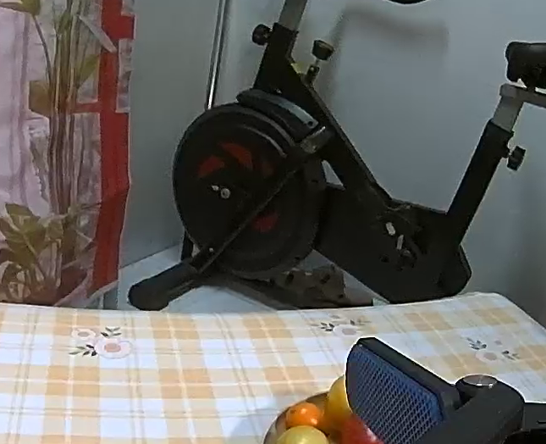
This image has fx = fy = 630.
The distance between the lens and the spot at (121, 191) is 125.2 cm.
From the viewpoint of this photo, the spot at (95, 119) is 111.6 cm away.
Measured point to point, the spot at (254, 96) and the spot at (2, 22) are 81.8 cm apart.
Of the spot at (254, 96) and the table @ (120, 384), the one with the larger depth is the spot at (254, 96).
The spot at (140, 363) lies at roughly 59.5 cm from the camera.
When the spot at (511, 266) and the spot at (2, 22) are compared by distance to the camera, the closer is the spot at (2, 22).
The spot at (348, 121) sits 176.9 cm from the camera.
